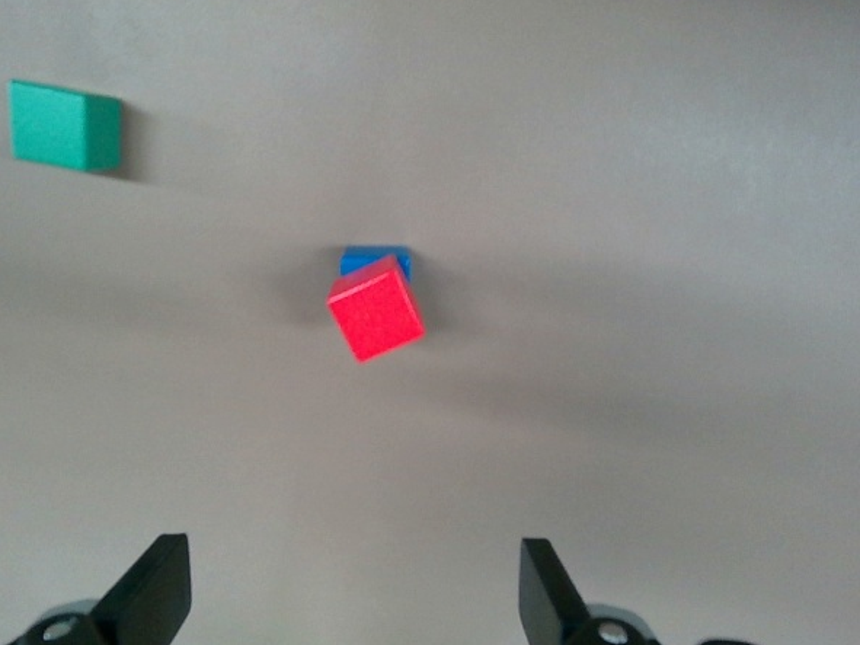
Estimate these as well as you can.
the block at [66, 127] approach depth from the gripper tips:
227 mm
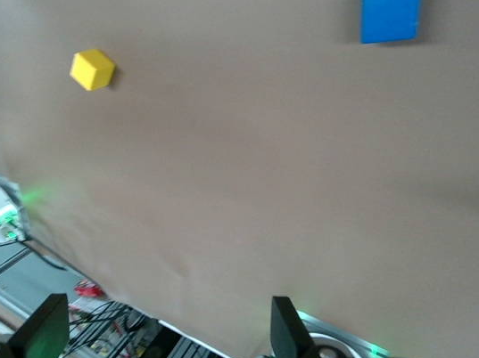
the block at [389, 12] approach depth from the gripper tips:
213 mm
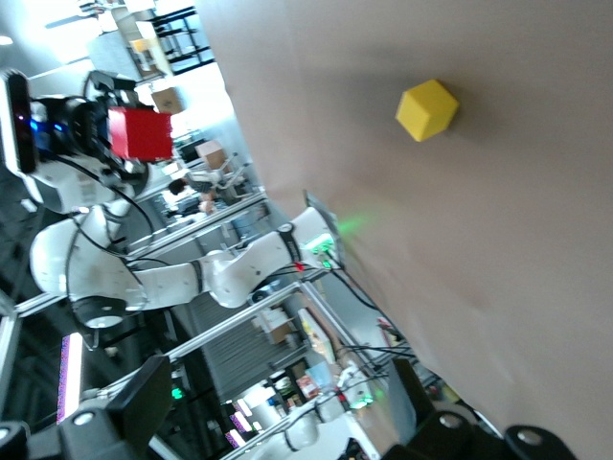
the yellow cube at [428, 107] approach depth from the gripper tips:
315 mm
